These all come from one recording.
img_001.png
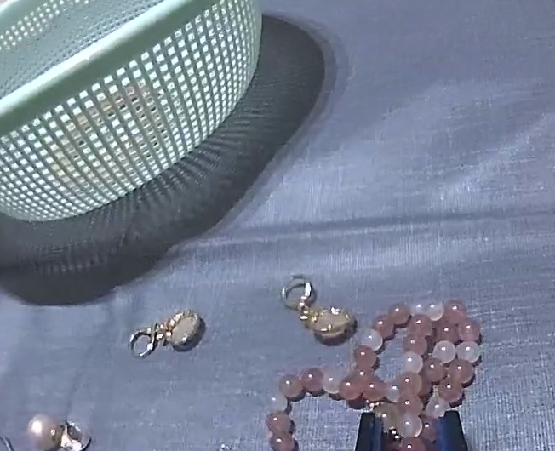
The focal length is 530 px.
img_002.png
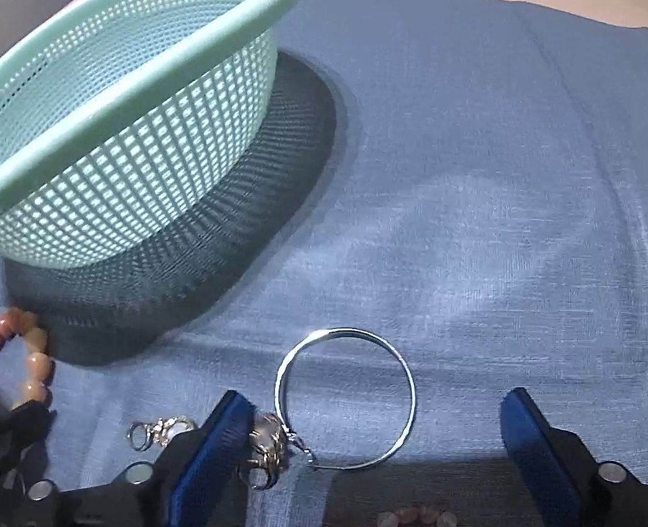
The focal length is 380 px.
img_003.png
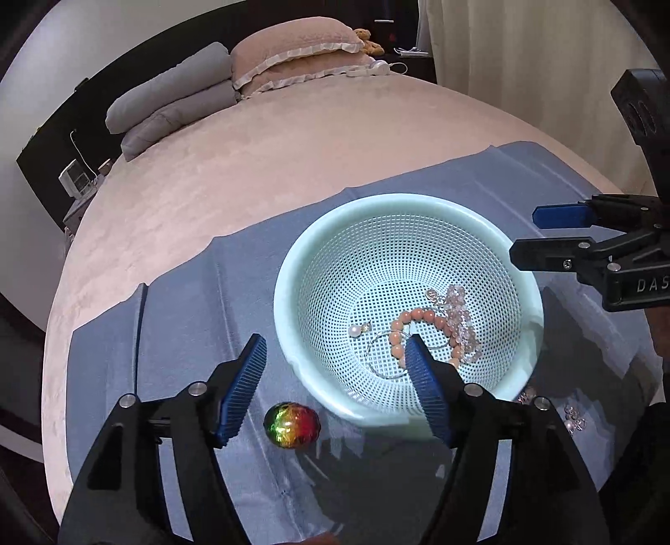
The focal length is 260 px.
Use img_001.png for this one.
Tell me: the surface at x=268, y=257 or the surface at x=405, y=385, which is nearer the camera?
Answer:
The surface at x=405, y=385.
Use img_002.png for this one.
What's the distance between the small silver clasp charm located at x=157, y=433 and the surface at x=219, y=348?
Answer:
3.7 centimeters.
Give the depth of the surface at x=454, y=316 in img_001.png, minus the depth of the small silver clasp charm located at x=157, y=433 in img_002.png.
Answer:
2.6 centimeters.
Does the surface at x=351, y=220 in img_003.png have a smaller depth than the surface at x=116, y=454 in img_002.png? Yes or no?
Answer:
No.
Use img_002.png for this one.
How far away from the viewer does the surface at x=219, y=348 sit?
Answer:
12.3 centimeters.
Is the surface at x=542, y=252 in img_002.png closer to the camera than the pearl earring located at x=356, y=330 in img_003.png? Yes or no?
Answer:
Yes.
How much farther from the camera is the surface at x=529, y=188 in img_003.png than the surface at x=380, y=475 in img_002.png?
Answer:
23.2 centimeters.
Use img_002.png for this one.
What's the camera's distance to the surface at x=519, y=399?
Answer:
8.9 centimeters.
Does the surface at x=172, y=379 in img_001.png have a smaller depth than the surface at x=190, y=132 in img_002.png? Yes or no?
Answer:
No.
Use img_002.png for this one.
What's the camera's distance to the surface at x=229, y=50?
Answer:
8.6 centimeters.
